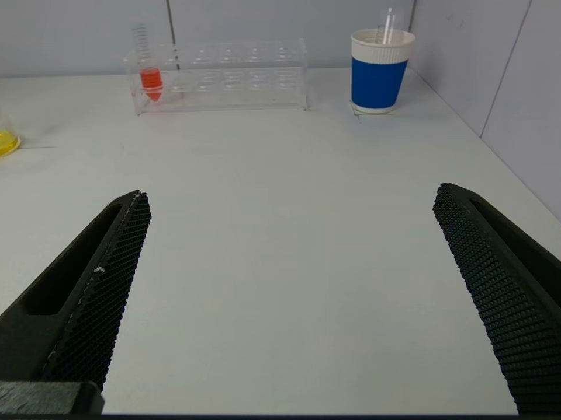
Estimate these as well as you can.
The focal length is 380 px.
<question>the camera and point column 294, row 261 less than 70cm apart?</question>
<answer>Yes</answer>
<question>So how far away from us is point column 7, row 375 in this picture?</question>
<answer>6.5cm</answer>
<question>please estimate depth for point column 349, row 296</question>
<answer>26.9cm</answer>
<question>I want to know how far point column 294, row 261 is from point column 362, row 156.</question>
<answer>17.9cm</answer>
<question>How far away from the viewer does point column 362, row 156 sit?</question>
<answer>42.4cm</answer>
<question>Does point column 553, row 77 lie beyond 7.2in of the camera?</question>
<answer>Yes</answer>
